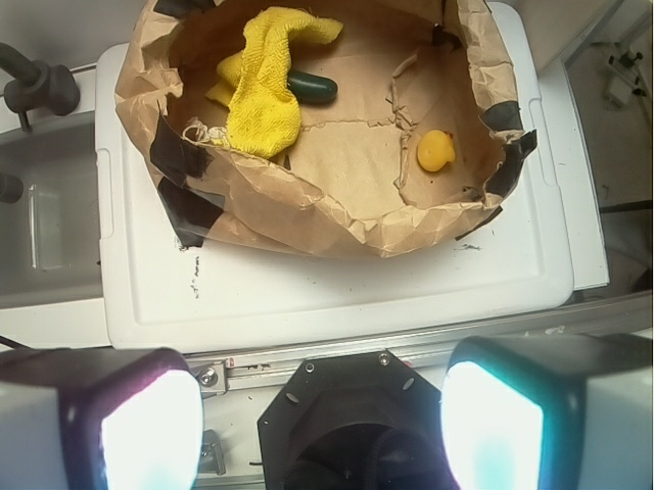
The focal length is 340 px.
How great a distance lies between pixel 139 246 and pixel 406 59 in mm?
292

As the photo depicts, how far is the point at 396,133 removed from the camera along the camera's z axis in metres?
0.300

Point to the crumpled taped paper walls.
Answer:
(306, 209)

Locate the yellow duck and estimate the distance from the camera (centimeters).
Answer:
[434,151], 27.6 centimeters

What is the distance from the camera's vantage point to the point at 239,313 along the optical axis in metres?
0.287

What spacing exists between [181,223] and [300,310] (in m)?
0.123

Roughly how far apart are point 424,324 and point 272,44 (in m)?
0.257

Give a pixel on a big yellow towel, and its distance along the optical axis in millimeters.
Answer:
(265,88), 266 millimeters

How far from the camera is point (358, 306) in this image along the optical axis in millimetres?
285

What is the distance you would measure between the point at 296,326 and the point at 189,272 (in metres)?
0.104

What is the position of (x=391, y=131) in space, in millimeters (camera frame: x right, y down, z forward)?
(73, -107, 301)

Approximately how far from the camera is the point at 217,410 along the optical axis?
0.917 feet

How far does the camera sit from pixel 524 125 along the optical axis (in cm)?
29.7

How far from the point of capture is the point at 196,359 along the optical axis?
284 millimetres

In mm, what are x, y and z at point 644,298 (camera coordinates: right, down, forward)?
(307, 45, 278)

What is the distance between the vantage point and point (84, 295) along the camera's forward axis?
0.962 feet

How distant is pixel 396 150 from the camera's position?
29.9 cm

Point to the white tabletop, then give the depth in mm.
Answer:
[306, 286], 288 mm
